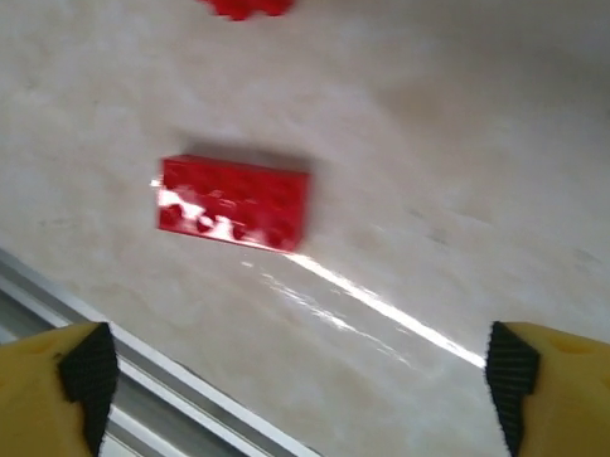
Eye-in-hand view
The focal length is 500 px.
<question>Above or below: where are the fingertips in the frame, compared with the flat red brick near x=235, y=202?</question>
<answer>The fingertips appear below the flat red brick near x=235, y=202 in the frame.</answer>
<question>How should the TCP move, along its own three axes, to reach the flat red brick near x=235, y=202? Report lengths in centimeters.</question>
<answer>The hand-frame displacement from the fingertips to the flat red brick near x=235, y=202 is 2.7 cm left, 3.2 cm down and 10.9 cm forward.</answer>
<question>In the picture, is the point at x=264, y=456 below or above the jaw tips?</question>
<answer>In the picture, the point at x=264, y=456 is below the jaw tips.</answer>
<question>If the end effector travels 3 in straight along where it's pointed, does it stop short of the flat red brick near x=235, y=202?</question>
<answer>yes</answer>
